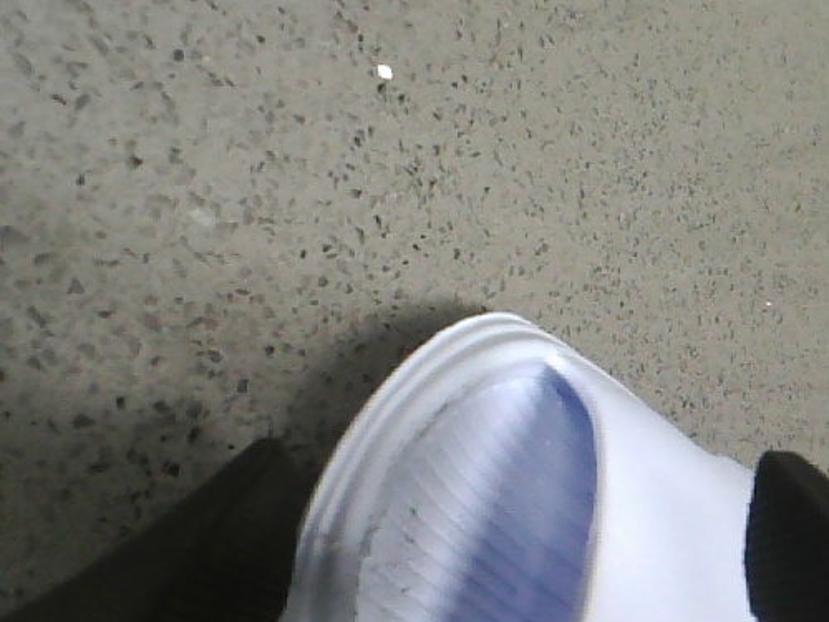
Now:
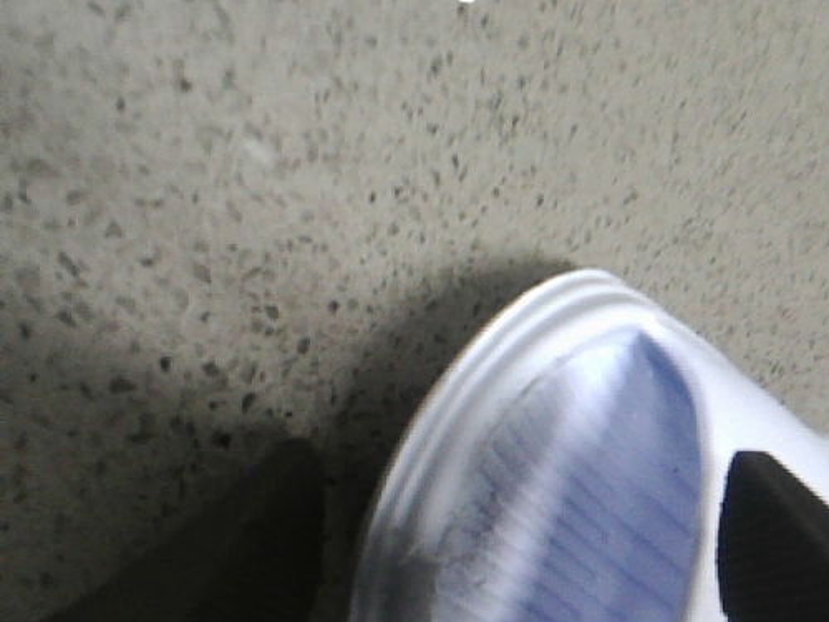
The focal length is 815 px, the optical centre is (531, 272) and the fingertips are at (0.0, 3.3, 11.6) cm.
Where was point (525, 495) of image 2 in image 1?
[445, 513]
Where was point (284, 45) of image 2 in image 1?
[222, 125]
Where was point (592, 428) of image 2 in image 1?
[507, 453]
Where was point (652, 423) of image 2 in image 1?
[564, 451]
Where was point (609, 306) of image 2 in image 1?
[515, 342]
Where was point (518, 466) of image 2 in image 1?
[436, 485]
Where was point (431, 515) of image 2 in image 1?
[354, 519]
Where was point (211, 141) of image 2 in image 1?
[159, 209]
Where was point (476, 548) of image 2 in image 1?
[400, 557]
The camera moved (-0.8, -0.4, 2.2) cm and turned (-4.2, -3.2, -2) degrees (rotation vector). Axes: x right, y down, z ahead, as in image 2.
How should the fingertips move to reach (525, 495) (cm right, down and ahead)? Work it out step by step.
Match in image 1: (445, 513)
Lens distortion: small
Corrected for the turn = (445, 513) rotated by (4.2, 3.2, 2) degrees = (485, 446)
Parallax in y = 446 − 495 = -49 px
Pixels from centre = 446 − 272 = 174 px
Depth = (focal length × move down − pixels from centre × move ahead) ÷ parallax = (815 × (-0.4) − 174 × 2.2) ÷ (-49) = (-326 − 382.8) ÷ (-49) = -708.8 ÷ (-49) = 14.5 cm
Right of the camera = (x − centre x) × depth ÷ focal length = (525 − 531) × 14.5 ÷ 815 = -0.1 cm
Down from the camera = (y − centre y) × depth ÷ focal length = (495 − 272) × 14.5 ÷ 815 = 4.0 cm
From the fingertips = (right, down, depth) − fingertips = (-0.1, 4.0, 14.5) − (0.0, 3.3, 11.6) = (-0.1, 0.7, 2.9) cm
Between the fingers? no
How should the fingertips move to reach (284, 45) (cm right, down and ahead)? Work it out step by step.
Match in image 1: (222, 125)
Lens distortion: small
Corrected for the turn = (222, 125) rotated by (4.2, 3.2, 2) degrees = (275, 56)
Parallax in y = 56 − 45 = 11 px
Pixels from centre = 56 − 272 = -216 px
Depth = (focal length × move down − pixels from centre × move ahead) ÷ parallax = (815 × (-0.4) − (-216) × 2.2) ÷ 11 = (-326 − (-475.2)) ÷ 11 = 149.2 ÷ 11 = 13.6 cm
Right of the camera = (x − centre x) × depth ÷ focal length = (284 − 531) × 13.6 ÷ 815 = -4.1 cm
Down from the camera = (y − centre y) × depth ÷ focal length = (45 − 272) × 13.6 ÷ 815 = -3.8 cm
From the fingertips = (right, down, depth) − fingertips = (-4.1, -3.8, 13.6) − (0.0, 3.3, 11.6) = (-4.1, -7.1, 2.0) cm
Between the fingers? no
